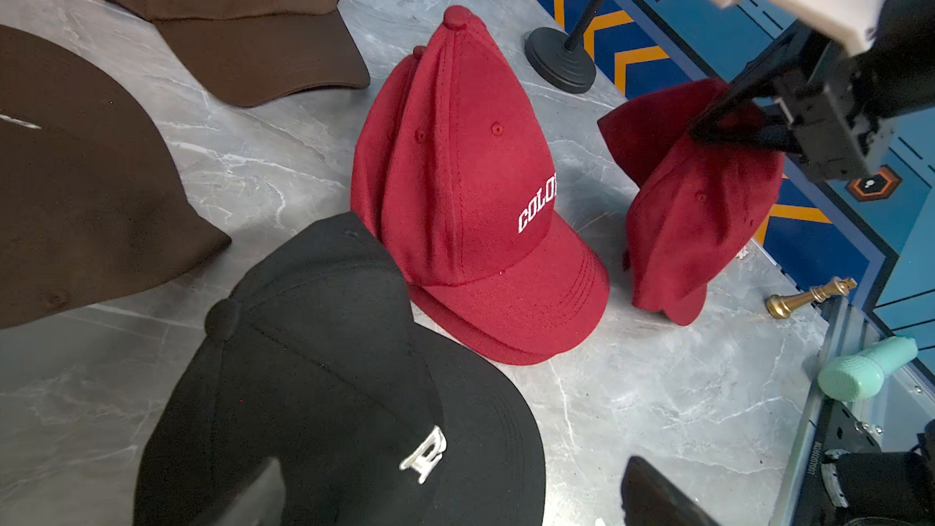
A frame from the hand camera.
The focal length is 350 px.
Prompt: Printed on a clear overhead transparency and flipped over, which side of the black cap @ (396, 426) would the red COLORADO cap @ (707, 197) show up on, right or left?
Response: left

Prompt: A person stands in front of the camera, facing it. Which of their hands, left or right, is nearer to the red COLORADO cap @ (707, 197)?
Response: left

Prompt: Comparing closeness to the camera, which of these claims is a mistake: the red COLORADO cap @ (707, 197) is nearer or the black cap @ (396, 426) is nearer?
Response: the red COLORADO cap is nearer

